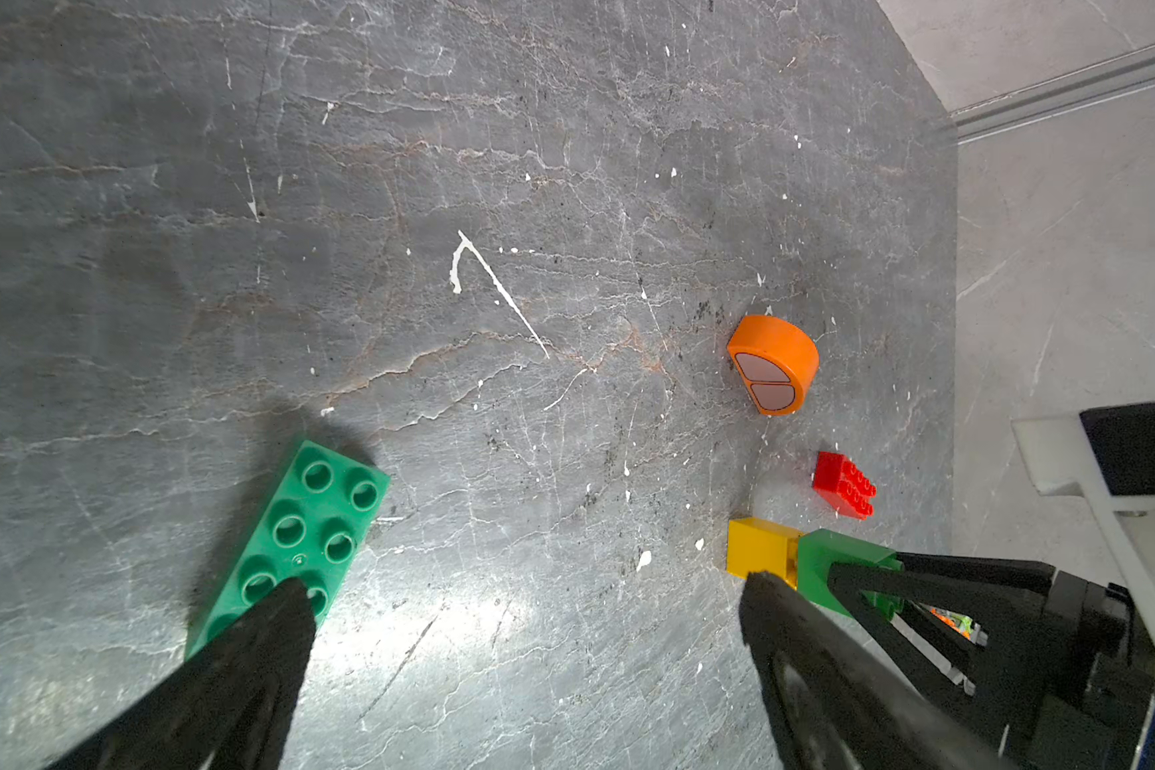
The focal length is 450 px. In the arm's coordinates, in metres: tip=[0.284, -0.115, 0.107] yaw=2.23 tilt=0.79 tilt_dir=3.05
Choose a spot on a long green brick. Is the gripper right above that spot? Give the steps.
Long green brick: pixel (301, 531)
Spot straight below the gripper: (391, 510)
Gap right in the picture ≈ -0.035 m
Gap up in the picture ≈ 0.003 m
Picture right, in the arm's axes = (cos(yaw), sin(yaw)) = (cos(2.23), sin(2.23)) = (-0.612, 0.790)
Picture up, in the arm's axes = (-sin(yaw), cos(yaw)) = (-0.790, -0.612)
Move = gap right × picture right + gap up × picture up = -0.035 × (-0.612, 0.790) + 0.003 × (-0.790, -0.612) = (0.019, -0.029) m
Goal = tip + move = (0.284, -0.115) + (0.019, -0.029) = (0.303, -0.144) m
Distance to move = √(0.019² + (-0.029)²) = 0.035 m
Lined up (within 0.02 m)? 0.035 ≥ 0.02, so no
